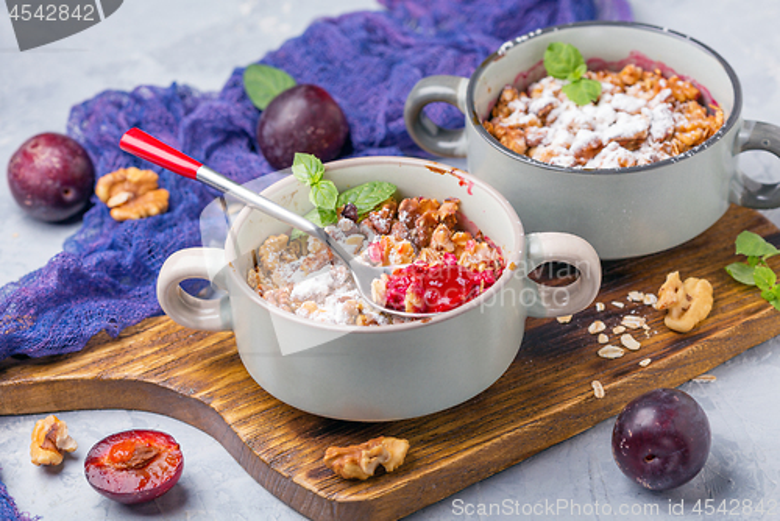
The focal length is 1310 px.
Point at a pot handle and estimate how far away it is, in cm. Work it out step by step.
Position in the image: (570, 256)
Edge pixels: (560, 233), (563, 314)
Size in pixels = sqrt((563 - 560)^2 + (314 - 233)^2) = 81 px
Real size ≈ 3.4 cm
Distance from the camera = focal length * real size / size in pixels = 1310 * 3.4 / 81 = 55.0 cm
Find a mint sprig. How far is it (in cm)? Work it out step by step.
Position in the image: (331, 194)
Edge pixels: (294, 175), (386, 200)
Size in pixels = sqrt((386 - 294)^2 + (200 - 175)^2) = 95 px
Real size ≈ 4.2 cm
Distance from the camera = focal length * real size / size in pixels = 1310 * 4.2 / 95 = 57.9 cm
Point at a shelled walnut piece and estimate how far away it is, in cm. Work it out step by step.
Position in the image: (365, 457)
Edge pixels: (325, 464), (407, 450)
Size in pixels = sqrt((407 - 325)^2 + (464 - 450)^2) = 83 px
Real size ≈ 3.4 cm
Distance from the camera = focal length * real size / size in pixels = 1310 * 3.4 / 83 = 53.7 cm
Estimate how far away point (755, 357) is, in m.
0.601
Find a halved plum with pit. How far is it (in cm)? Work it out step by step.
Position in the image: (134, 465)
Edge pixels: (85, 471), (183, 459)
Size in pixels = sqrt((183 - 85)^2 + (471 - 459)^2) = 99 px
Real size ≈ 4.2 cm
Distance from the camera = focal length * real size / size in pixels = 1310 * 4.2 / 99 = 55.6 cm
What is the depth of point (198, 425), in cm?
58.2
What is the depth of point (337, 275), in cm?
56.3
